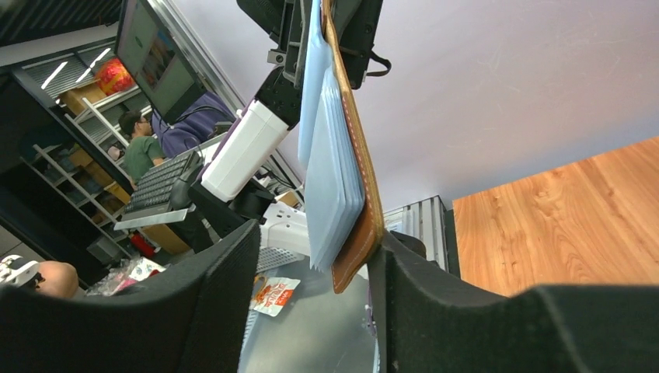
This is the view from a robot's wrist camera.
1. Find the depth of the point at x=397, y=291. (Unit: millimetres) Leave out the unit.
91
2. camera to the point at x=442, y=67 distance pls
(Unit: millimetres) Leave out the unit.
635
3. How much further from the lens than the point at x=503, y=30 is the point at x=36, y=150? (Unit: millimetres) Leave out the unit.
3298
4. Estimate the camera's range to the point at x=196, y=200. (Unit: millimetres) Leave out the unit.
481
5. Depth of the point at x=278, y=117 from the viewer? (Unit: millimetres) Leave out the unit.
382
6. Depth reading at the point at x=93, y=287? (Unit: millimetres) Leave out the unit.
3165
